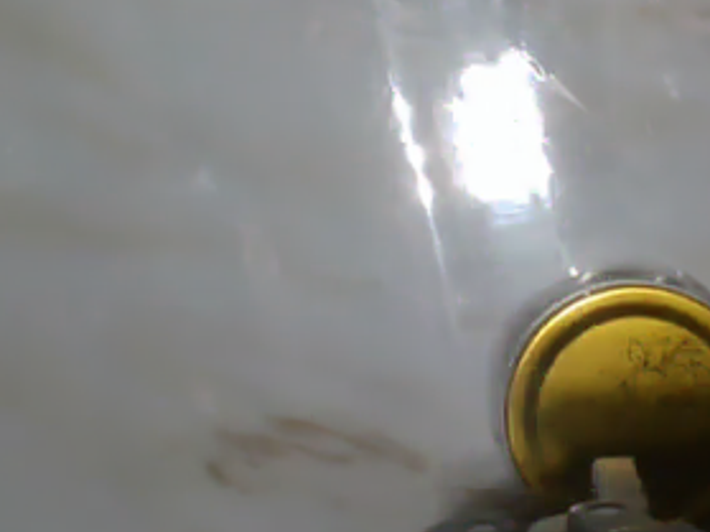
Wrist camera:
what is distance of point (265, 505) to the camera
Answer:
~403 millimeters
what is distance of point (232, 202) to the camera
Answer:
~401 millimeters
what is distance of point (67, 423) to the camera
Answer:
~412 millimeters
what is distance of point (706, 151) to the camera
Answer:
~378 millimeters
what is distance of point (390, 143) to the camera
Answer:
~393 millimeters
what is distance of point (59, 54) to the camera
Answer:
~408 millimeters
